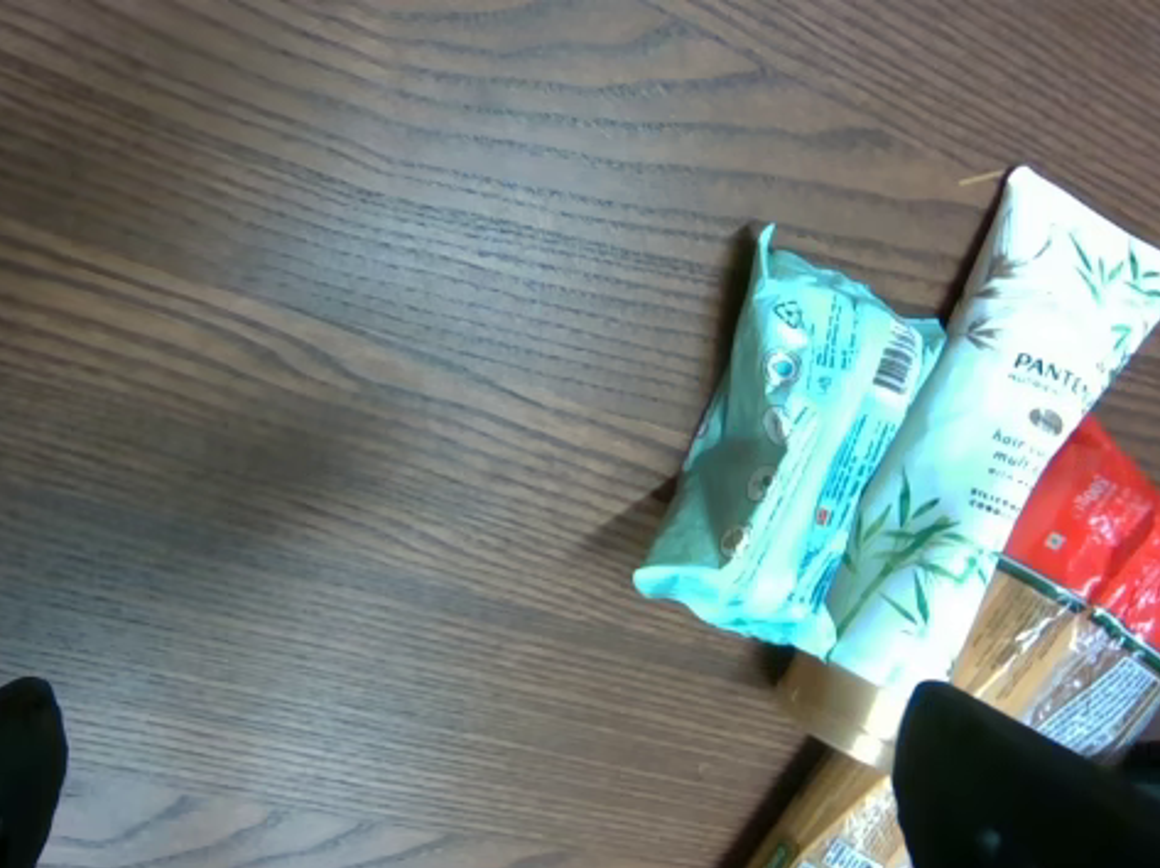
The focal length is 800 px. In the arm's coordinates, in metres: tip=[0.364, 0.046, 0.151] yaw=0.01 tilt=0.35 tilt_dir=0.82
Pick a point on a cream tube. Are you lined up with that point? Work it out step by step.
Cream tube: pixel (1070, 290)
Spot straight below the gripper: (340, 449)
Gap right in the picture ≈ 0.251 m
Gap up in the picture ≈ 0.050 m
Picture right, in the arm's axes = (cos(yaw), sin(yaw)) = (cos(0.01), sin(0.01)) = (1.000, 0.010)
Picture up, in the arm's axes = (-sin(yaw), cos(yaw)) = (-0.010, 1.000)
Move = gap right × picture right + gap up × picture up = 0.251 × (1.000, 0.010) + 0.050 × (-0.010, 1.000) = (0.251, 0.053) m
New position = tip + move = (0.364, 0.046) + (0.251, 0.053) = (0.615, 0.099) m
Distance to move = √(0.251² + 0.053²) = 0.257 m
Lined up (within 0.02 m)? 0.257 ≥ 0.02, so no
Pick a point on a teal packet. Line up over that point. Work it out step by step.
Teal packet: pixel (832, 359)
Spot straight below the gripper: (340, 449)
Gap right in the picture ≈ 0.148 m
Gap up in the picture ≈ 0.030 m
Picture right, in the arm's axes = (cos(yaw), sin(yaw)) = (cos(0.01), sin(0.01)) = (1.000, 0.010)
Picture up, in the arm's axes = (-sin(yaw), cos(yaw)) = (-0.010, 1.000)
Move = gap right × picture right + gap up × picture up = 0.148 × (1.000, 0.010) + 0.030 × (-0.010, 1.000) = (0.148, 0.031) m
New position = tip + move = (0.364, 0.046) + (0.148, 0.031) = (0.512, 0.077) m
Distance to move = √(0.148² + 0.031²) = 0.151 m
Lined up before moving (within 0.02 m)? 0.151 ≥ 0.02, so no
